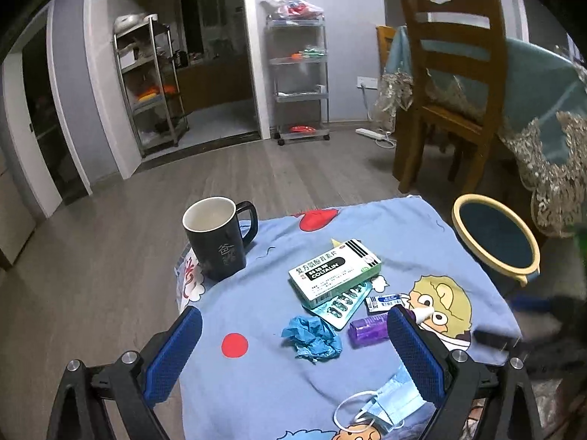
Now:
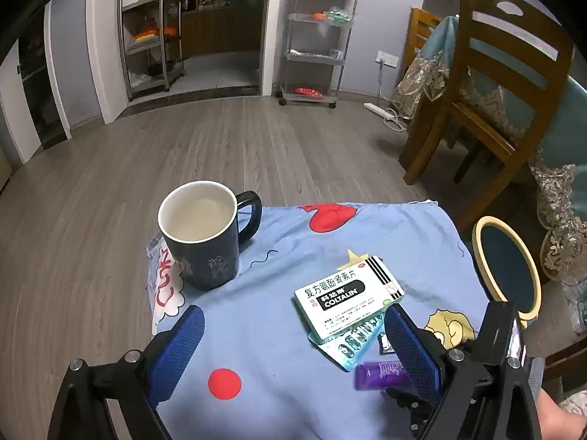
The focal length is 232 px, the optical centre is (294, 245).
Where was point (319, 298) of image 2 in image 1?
[307, 273]
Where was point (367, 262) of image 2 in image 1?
[347, 244]
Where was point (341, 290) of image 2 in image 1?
[325, 265]
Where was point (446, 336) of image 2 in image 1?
[434, 297]
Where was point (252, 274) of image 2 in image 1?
[256, 264]
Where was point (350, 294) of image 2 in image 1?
[332, 267]
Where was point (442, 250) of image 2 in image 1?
[421, 229]
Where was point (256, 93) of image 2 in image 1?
[257, 138]
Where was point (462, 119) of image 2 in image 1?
[433, 118]
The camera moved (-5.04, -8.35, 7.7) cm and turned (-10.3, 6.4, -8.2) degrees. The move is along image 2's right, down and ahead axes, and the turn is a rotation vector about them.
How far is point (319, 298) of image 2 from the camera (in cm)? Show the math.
Match in image 1: (307, 273)
Lens distortion: small
With the camera's turn undone = (307, 273) rotated by (10.3, -6.4, 8.2) degrees = (280, 231)
Parallax in y = 231 - 298 = -67 px
Pixels from centre = 231 - 245 = -14 px
Depth = (focal length · move down - pixels from centre · move ahead) / parallax = (232 · (-8.35) - (-14) · 7.7) / (-67) = (-1937.2 - (-107.8)) / (-67) = -1829.4 / (-67) = 27.3 cm
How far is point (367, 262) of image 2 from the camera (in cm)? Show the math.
Match in image 1: (347, 244)
Lens distortion: small
With the camera's turn undone = (347, 244) rotated by (10.3, -6.4, 8.2) degrees = (323, 208)
Parallax in y = 208 - 262 = -54 px
Pixels from centre = 208 - 245 = -37 px
Depth = (focal length · move down - pixels from centre · move ahead) / parallax = (232 · (-8.35) - (-37) · 7.7) / (-54) = (-1937.2 - (-284.9)) / (-54) = -1652.3 / (-54) = 30.6 cm
